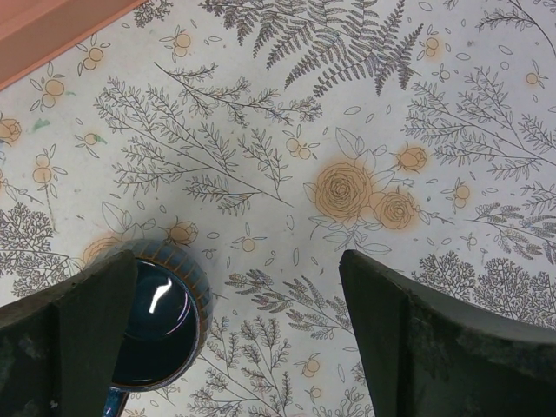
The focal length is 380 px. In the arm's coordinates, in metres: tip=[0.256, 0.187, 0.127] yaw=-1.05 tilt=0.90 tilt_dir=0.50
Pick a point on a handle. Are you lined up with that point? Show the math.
Handle: pixel (117, 397)
Going straight down, the gripper lands at: (236, 243)
Gap right in the picture ≈ -0.067 m
Gap up in the picture ≈ -0.083 m
Picture right, in the arm's axes = (cos(yaw), sin(yaw)) = (cos(-1.05), sin(-1.05)) = (0.498, -0.867)
Picture up, in the arm's axes = (-sin(yaw), cos(yaw)) = (0.867, 0.498)
Move = gap right × picture right + gap up × picture up = -0.067 × (0.498, -0.867) + (-0.083) × (0.867, 0.498) = (-0.105, 0.017) m
Target = tip + move = (0.256, 0.187) + (-0.105, 0.017) = (0.151, 0.204) m
Distance to move = √((-0.105)² + 0.017²) = 0.106 m
Lined up (within 0.02 m)? 0.106 ≥ 0.02, so no
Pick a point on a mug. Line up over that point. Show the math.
Mug: pixel (170, 312)
Going straight down, the gripper lands at: (236, 243)
Gap right in the picture ≈ -0.045 m
Gap up in the picture ≈ -0.047 m
Picture right, in the arm's axes = (cos(yaw), sin(yaw)) = (cos(-1.05), sin(-1.05)) = (0.498, -0.867)
Picture up, in the arm's axes = (-sin(yaw), cos(yaw)) = (0.867, 0.498)
Move = gap right × picture right + gap up × picture up = -0.045 × (0.498, -0.867) + (-0.047) × (0.867, 0.498) = (-0.063, 0.016) m
Target = tip + move = (0.256, 0.187) + (-0.063, 0.016) = (0.193, 0.203) m
Distance to move = √((-0.063)² + 0.016²) = 0.065 m
Lined up to begin with (within 0.02 m)? 0.065 ≥ 0.02, so no
